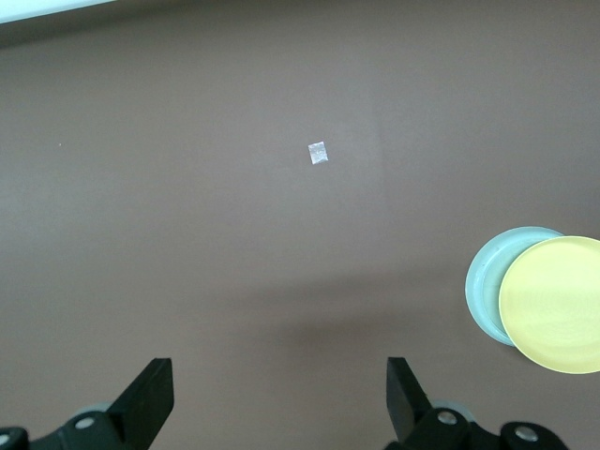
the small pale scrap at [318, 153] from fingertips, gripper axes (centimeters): right by 3.2, up by 14.1 and forward by 39.2
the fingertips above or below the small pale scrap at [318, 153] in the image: below
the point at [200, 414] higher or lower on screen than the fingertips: lower
